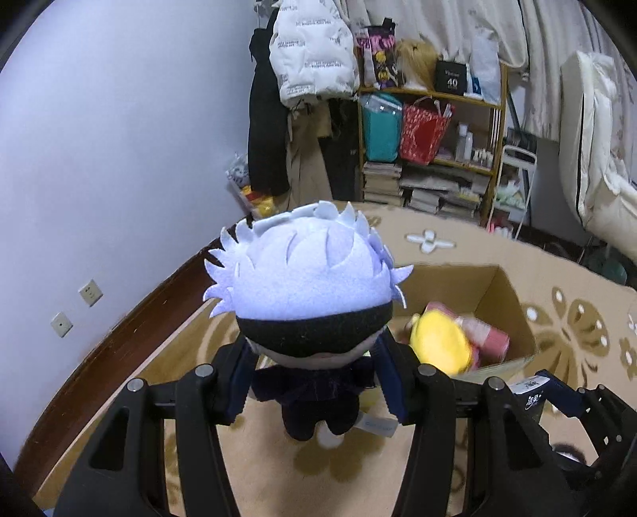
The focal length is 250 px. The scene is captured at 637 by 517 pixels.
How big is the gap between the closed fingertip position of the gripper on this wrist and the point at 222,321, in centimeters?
31.1

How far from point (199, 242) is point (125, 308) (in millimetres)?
500

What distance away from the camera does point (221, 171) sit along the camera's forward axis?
1.110 meters

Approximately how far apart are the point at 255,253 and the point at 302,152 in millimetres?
1114

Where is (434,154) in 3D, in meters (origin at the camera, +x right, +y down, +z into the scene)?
(0.530, -0.468, 0.929)

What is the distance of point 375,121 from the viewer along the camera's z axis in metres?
0.928

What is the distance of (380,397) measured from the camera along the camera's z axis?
8.66 inches

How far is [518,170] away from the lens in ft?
2.999

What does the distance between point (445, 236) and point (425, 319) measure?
13.71 inches

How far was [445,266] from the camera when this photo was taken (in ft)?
0.914

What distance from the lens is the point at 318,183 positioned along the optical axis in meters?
1.185

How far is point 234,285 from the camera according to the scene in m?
0.103

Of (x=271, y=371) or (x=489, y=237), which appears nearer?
(x=271, y=371)

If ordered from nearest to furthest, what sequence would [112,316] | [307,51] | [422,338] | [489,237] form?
[422,338] → [489,237] → [307,51] → [112,316]

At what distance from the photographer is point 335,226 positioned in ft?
0.300

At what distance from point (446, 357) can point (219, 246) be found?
1.226 metres

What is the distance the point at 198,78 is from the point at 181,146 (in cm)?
34.8

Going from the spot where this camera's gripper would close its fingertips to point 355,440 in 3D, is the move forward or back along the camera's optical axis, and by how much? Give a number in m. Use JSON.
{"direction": "forward", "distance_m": 0.098}

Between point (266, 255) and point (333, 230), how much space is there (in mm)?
28

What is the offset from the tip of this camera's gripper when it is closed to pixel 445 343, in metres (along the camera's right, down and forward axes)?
(0.132, 0.050, 0.084)

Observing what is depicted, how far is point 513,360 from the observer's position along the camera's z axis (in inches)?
8.20

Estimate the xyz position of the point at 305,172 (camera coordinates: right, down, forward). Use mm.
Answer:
(-50, -430, 1158)

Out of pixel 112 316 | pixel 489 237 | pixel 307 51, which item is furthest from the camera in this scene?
pixel 112 316

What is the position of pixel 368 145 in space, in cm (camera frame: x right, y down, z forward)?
(24.7, -52.7, 102.9)

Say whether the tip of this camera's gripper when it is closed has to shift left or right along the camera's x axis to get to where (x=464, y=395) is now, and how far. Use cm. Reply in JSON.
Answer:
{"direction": "right", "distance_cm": 5.2}

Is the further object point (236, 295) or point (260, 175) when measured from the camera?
point (260, 175)

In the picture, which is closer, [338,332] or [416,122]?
[338,332]
